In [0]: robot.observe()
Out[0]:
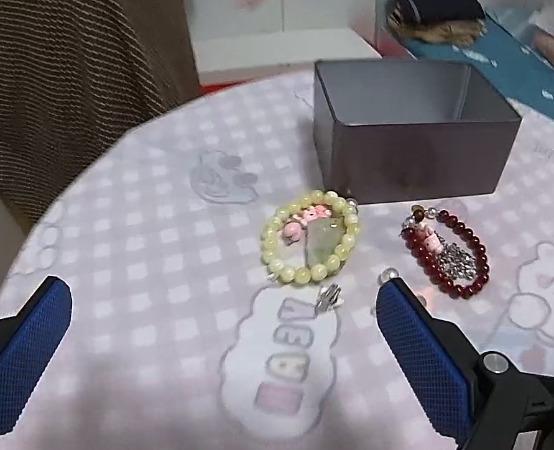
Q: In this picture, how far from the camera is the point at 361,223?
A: Around 0.257 metres.
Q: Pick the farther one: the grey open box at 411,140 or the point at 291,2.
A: The point at 291,2.
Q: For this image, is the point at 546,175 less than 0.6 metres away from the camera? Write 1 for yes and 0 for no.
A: 1
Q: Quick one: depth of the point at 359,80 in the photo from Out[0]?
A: Around 0.290 metres.
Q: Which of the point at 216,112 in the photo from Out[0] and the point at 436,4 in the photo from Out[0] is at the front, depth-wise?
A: The point at 216,112 in the photo from Out[0].
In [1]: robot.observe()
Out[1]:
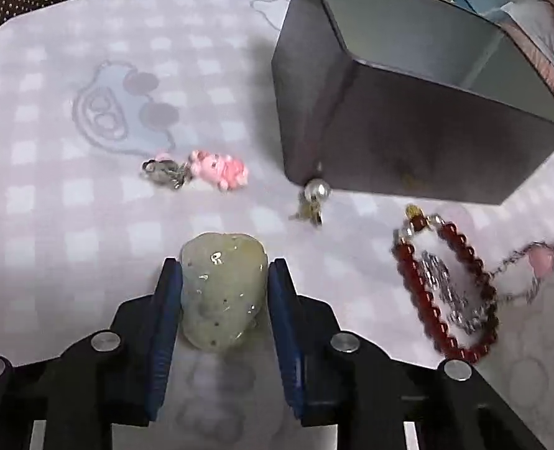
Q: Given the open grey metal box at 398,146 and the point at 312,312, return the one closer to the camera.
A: The point at 312,312.
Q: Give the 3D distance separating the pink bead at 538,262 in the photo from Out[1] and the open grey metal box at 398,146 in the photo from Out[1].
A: Around 0.130 metres.
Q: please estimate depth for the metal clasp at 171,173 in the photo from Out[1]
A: Around 0.152 metres.
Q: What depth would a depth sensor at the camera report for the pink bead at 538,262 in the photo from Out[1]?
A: Around 0.191 metres.
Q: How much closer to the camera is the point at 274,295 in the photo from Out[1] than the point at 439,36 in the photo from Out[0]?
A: 0.973 metres.
